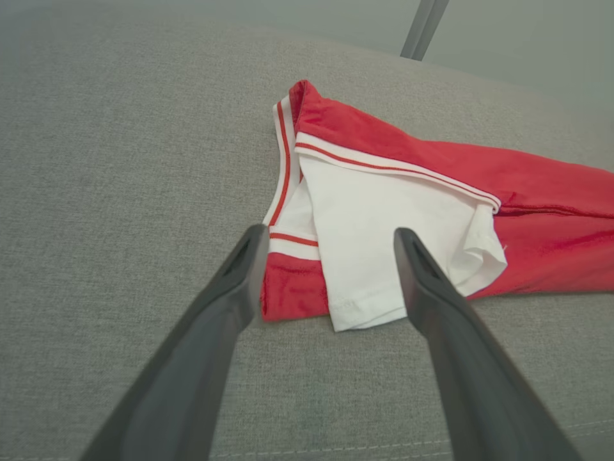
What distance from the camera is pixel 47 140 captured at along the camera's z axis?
212 mm

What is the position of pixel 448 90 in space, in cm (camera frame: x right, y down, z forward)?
(17.4, -17.2, 36.9)

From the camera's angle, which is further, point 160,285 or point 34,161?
point 34,161

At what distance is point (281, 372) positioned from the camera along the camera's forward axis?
16.8 centimetres

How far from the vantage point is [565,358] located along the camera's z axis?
0.201 m

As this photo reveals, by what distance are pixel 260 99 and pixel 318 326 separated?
0.204 metres

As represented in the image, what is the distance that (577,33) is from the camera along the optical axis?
659 millimetres

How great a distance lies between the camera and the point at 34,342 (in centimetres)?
15.2

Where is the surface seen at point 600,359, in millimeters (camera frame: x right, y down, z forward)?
(206, 91, 206)

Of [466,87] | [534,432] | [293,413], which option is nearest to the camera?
[534,432]

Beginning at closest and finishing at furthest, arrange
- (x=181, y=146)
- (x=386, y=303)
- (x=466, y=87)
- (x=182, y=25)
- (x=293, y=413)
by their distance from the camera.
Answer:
(x=293, y=413) → (x=386, y=303) → (x=181, y=146) → (x=182, y=25) → (x=466, y=87)

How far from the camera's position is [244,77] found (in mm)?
293

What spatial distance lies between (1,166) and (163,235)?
0.119 m

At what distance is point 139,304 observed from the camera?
16.8cm

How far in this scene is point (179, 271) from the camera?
0.591ft

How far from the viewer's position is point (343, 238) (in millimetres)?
196

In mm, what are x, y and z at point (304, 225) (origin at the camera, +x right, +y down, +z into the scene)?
(-1, -3, 199)

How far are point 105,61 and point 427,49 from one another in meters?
0.686

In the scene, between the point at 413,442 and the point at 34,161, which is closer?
the point at 413,442

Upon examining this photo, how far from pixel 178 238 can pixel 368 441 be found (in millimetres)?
156

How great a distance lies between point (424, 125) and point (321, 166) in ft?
0.490

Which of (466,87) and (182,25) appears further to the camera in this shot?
(466,87)

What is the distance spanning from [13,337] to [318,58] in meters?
0.356
